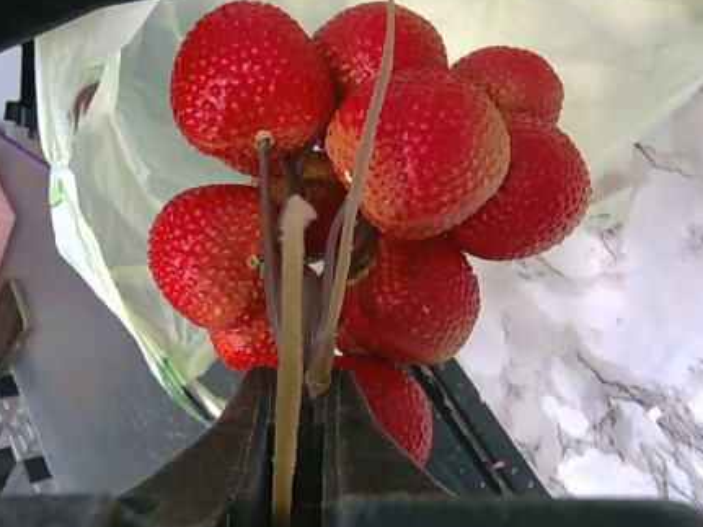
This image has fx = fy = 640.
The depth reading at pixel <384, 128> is 13.1 cm.
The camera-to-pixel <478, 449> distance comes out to 36.7 cm.
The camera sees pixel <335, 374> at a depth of 13.1 cm.
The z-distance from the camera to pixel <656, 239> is 30.0 cm.
